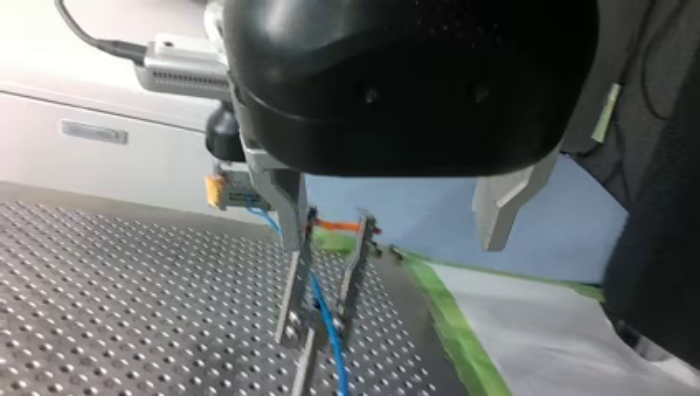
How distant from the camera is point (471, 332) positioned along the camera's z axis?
51.6 centimetres

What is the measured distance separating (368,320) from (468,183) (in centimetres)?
57.8

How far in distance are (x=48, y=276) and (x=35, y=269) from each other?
0.018 m

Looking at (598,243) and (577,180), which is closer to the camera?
(598,243)

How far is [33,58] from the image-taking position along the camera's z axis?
105.2 cm

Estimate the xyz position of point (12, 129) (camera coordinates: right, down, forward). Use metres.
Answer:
(-0.676, -0.166, 0.990)

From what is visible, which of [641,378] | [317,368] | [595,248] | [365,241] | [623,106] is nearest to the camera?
[365,241]

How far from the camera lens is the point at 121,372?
1.098 feet

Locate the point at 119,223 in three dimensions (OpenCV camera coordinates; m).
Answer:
(-0.268, 0.011, 0.571)

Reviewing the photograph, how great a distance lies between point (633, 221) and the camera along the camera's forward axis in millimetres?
743

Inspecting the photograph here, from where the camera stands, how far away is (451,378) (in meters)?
0.421

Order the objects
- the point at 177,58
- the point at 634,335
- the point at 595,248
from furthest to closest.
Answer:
the point at 595,248
the point at 634,335
the point at 177,58

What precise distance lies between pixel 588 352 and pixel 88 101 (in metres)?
0.986

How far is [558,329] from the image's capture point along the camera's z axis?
587 mm

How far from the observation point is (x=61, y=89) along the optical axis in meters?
1.009

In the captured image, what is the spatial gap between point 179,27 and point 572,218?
0.943 metres

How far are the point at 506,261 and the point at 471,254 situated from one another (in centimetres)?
5.7

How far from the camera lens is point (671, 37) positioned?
0.952 m

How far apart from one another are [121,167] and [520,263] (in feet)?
2.656

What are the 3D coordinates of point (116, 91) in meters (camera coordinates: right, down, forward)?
(-0.486, -0.248, 1.024)

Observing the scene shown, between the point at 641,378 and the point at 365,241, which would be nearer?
the point at 365,241

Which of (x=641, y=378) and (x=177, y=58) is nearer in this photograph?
(x=177, y=58)

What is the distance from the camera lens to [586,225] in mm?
921
